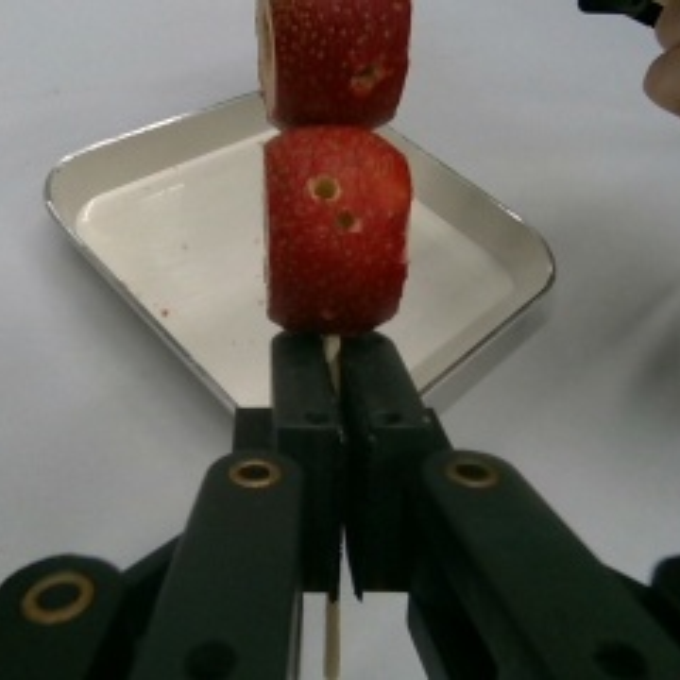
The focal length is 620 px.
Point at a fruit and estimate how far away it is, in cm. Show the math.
Pixel: (335, 171)
Edges: (338, 126), (338, 332)
Apparent size = 332 - 126 = 206 px
True size: about 3.0 cm
Depth = focal length * true size / apparent size = 620 * 3.0 / 206 = 9.0 cm
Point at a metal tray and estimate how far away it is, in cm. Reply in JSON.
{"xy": [151, 194], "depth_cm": 24.4}
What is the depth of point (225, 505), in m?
0.07
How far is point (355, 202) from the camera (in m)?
0.08
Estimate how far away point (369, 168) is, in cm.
8.3
